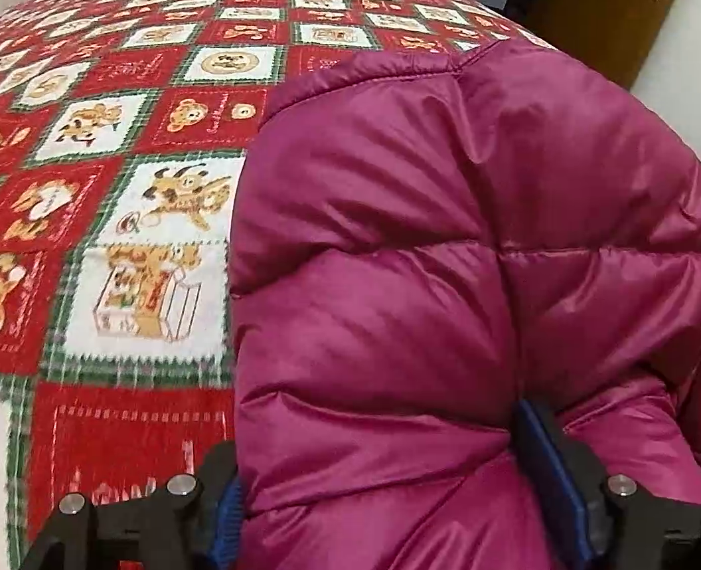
Pixel <490, 25> vs the bed located at <62, 210>: how much deeper into the scene is the first? I need it in mm. Answer in a sentence. The front-to-back separation from the bed located at <62, 210> back to pixel <490, 25> is 340 mm.
Pixel <174, 434> vs the magenta puffer jacket located at <481, 264>: how much deeper into the scene is the first? I need it in mm. Answer in a sentence. The front-to-back separation from the magenta puffer jacket located at <481, 264> back to pixel <174, 434> is 23 mm.
Pixel <613, 60> vs pixel <459, 38>: how much deeper into the scene is the first? I need it in mm. Answer in a sentence. The front-to-back separation from pixel <459, 38> back to pixel <613, 60> is 1143 mm.
Pixel <113, 236> vs pixel <346, 568>: how much deeper into the scene is the first? I need it in mm. Answer in a sentence. The front-to-back separation from pixel <346, 568> back to pixel <113, 236> is 109 mm.
Need depth of pixel <401, 35> from the camera. I need it in mm. Answer in a sentence. The distance from the camera to pixel <401, 35> is 404 mm.
